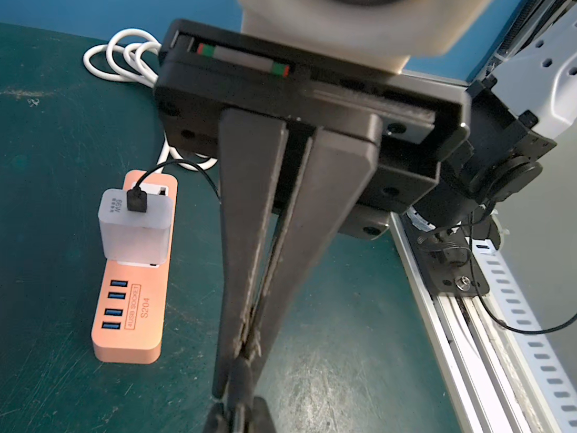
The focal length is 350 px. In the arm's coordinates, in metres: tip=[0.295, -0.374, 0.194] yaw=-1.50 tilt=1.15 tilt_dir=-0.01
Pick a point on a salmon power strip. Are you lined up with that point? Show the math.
Salmon power strip: pixel (128, 300)
Where the gripper would land, going straight down: (237, 403)
Error right in the image ≈ -0.055 m
Error up in the image ≈ 0.091 m
Image right, in the arm's axes = (cos(yaw), sin(yaw)) = (cos(-1.50), sin(-1.50)) = (0.071, -0.997)
Image up, in the arm's axes = (-sin(yaw), cos(yaw)) = (0.997, 0.071)
Move = error right × image right + error up × image up = -0.055 × (0.071, -0.997) + 0.091 × (0.997, 0.071) = (0.087, 0.061) m
Goal = tip + move = (0.295, -0.374) + (0.087, 0.061) = (0.382, -0.313) m
Length of the move = √(0.087² + 0.061²) = 0.106 m
Lined up (within 0.02 m)? 0.106 ≥ 0.02, so no
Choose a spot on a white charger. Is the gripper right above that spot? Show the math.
White charger: pixel (135, 227)
Where the gripper would land, going straight down: (237, 403)
Error right in the image ≈ -0.053 m
Error up in the image ≈ 0.122 m
Image right, in the arm's axes = (cos(yaw), sin(yaw)) = (cos(-1.50), sin(-1.50)) = (0.071, -0.997)
Image up, in the arm's axes = (-sin(yaw), cos(yaw)) = (0.997, 0.071)
Move = error right × image right + error up × image up = -0.053 × (0.071, -0.997) + 0.122 × (0.997, 0.071) = (0.118, 0.062) m
Goal = tip + move = (0.295, -0.374) + (0.118, 0.062) = (0.413, -0.312) m
Length of the move = √(0.118² + 0.062²) = 0.133 m
Lined up (within 0.02 m)? 0.133 ≥ 0.02, so no
